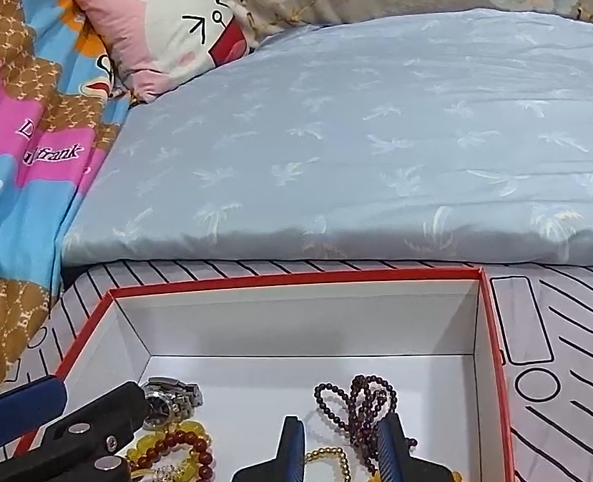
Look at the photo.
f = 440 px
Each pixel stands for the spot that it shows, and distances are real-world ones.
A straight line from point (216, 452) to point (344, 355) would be 10 centimetres long.
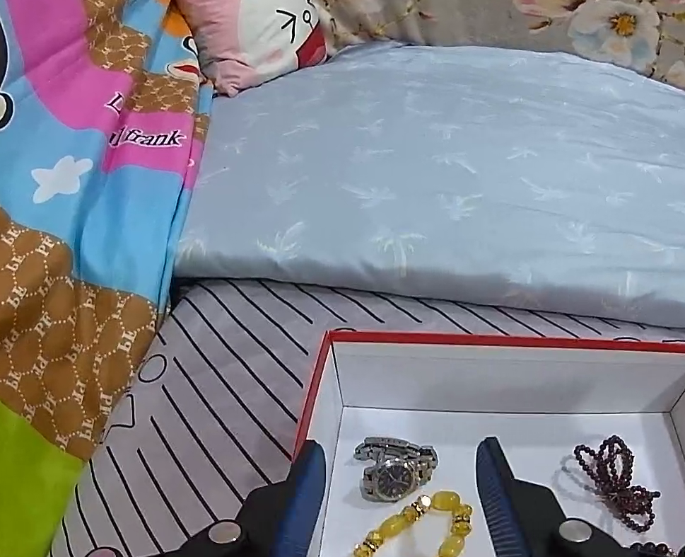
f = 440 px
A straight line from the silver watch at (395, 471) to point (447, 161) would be 33 centimetres long.
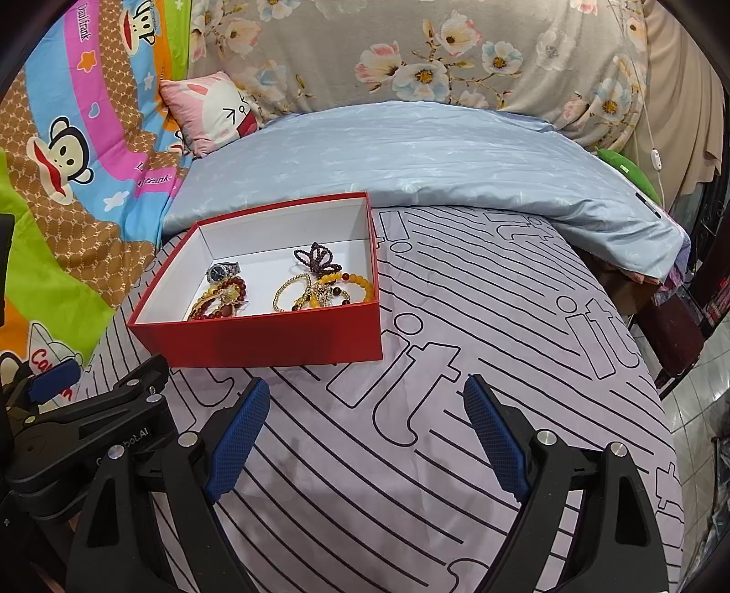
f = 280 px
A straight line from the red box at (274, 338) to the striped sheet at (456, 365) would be 14 centimetres long.
